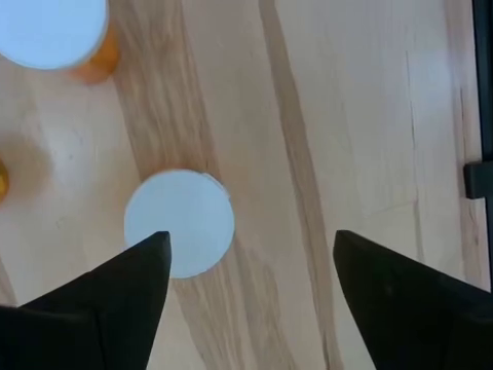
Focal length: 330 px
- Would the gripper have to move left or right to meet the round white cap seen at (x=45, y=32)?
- left
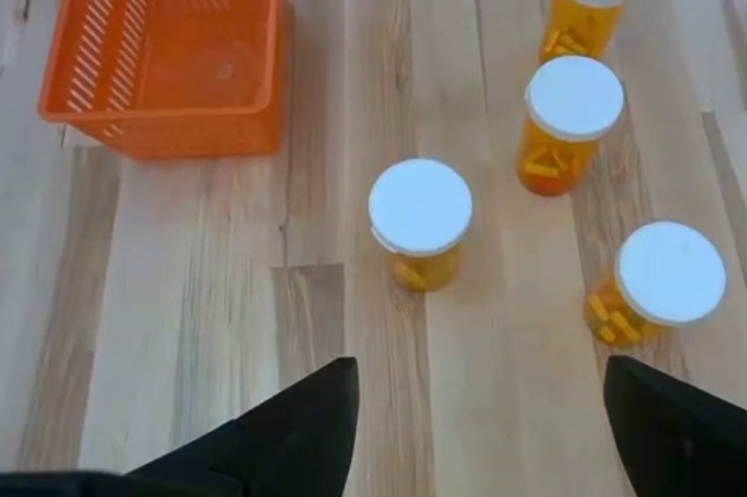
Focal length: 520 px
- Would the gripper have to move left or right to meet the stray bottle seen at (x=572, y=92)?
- right
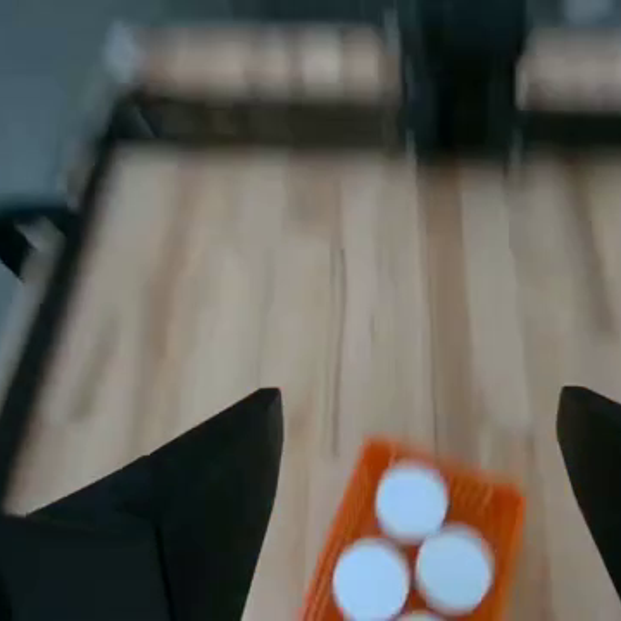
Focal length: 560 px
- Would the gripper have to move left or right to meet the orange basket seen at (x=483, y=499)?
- right
